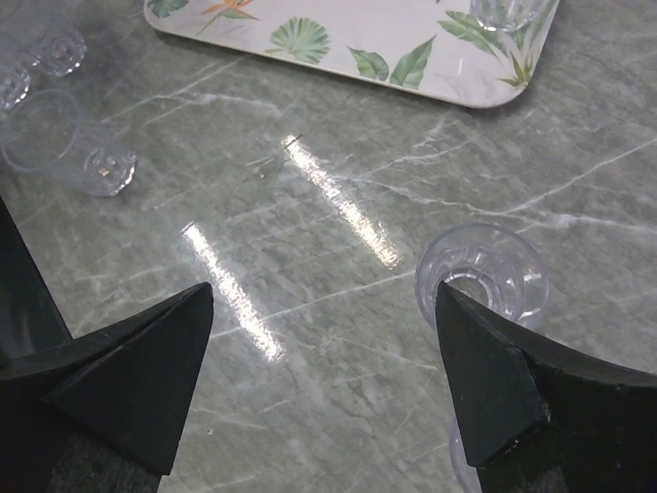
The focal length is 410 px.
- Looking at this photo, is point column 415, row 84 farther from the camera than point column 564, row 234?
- yes
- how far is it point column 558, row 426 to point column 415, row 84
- 0.39 metres
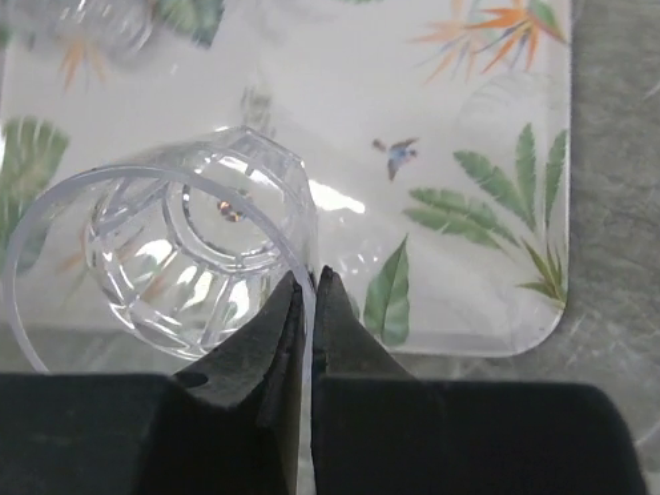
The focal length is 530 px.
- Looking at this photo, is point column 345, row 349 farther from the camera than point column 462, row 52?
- no
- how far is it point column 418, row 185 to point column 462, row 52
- 0.10 metres
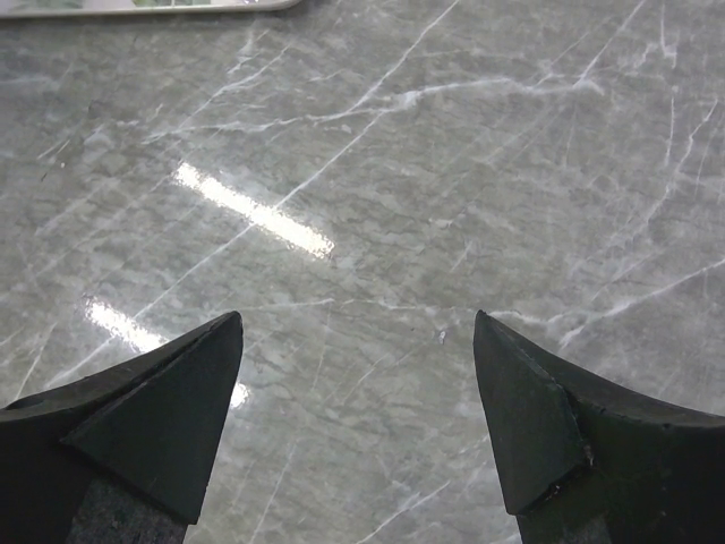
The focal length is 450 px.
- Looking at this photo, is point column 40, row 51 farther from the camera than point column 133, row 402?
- yes
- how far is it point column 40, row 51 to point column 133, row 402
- 0.43 metres
